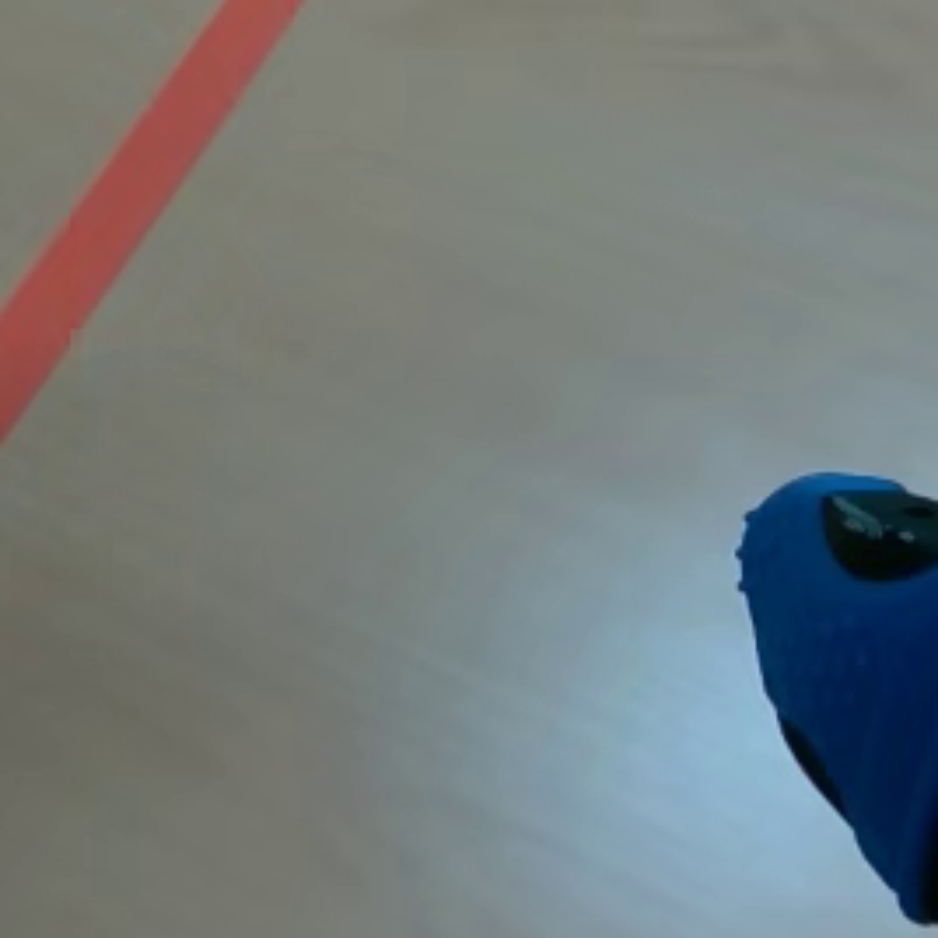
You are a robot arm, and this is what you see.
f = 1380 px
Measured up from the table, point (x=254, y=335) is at 0.000 m.
